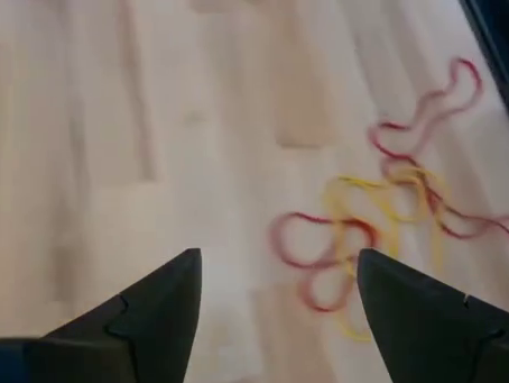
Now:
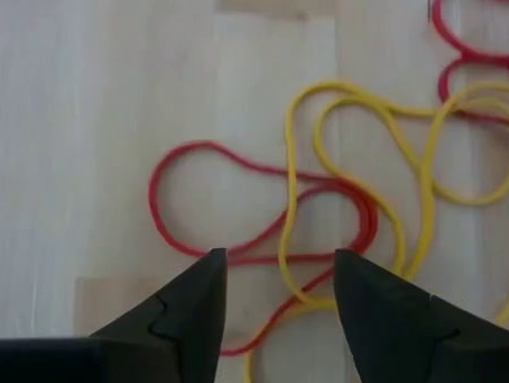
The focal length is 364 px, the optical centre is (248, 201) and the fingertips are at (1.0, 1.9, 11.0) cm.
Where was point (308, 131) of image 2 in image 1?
[336, 200]
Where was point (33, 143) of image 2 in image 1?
[213, 226]
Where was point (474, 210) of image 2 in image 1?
[411, 224]
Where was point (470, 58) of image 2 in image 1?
[392, 157]
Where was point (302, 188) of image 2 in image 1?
[341, 227]
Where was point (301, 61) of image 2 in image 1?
[323, 168]
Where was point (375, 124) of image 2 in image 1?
[362, 192]
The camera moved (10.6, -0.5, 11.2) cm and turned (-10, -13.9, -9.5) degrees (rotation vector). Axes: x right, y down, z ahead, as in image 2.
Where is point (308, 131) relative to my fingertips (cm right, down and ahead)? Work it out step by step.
Same point in image 1: (336, 200)
Lens distortion: small
With the camera's turn undone = (336, 200) rotated by (10, 13.9, 9.5) degrees = (444, 157)
Disparity in x = 444 - 308 = 136 px
Pixels from centre = 444 - 248 = 196 px
Depth = (focal length * move right - pixels from centre * move ahead) / disparity = (364 * 10.6 - 196 * 11.2) / 136 = (3858.4 - 2195.2) / 136 = 1663.2 / 136 = 12.2 cm
Right of the camera = (x - centre x) * depth / focal length = (308 - 248) * 12.2 / 364 = 2.0 cm
Down from the camera = (y - centre y) * depth / focal length = (131 - 201) * 12.2 / 364 = -2.3 cm
Offset = (right, down, depth) - fingertips = (2.0, -2.3, 12.2) - (1.0, 1.9, 11.0) = (1.0, -4.2, 1.2) cm
Is that point where the fingertips would close? no
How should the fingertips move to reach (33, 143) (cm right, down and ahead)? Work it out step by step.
Same point in image 1: (213, 226)
Lens distortion: small
With the camera's turn undone = (213, 226) rotated by (10, 13.9, 9.5) degrees = (303, 163)
Disparity in x = 303 - 33 = 270 px
Pixels from centre = 303 - 248 = 55 px
Depth = (focal length * move right - pixels from centre * move ahead) / disparity = (364 * 10.6 - 55 * 11.2) / 270 = (3858.4 - 616) / 270 = 3242.4 / 270 = 12.0 cm
Right of the camera = (x - centre x) * depth / focal length = (33 - 248) * 12.0 / 364 = -7.1 cm
Down from the camera = (y - centre y) * depth / focal length = (143 - 201) * 12.0 / 364 = -1.9 cm
Offset = (right, down, depth) - fingertips = (-7.1, -1.9, 12.0) - (1.0, 1.9, 11.0) = (-8.1, -3.8, 1.0) cm
Is that point where the fingertips would close? no
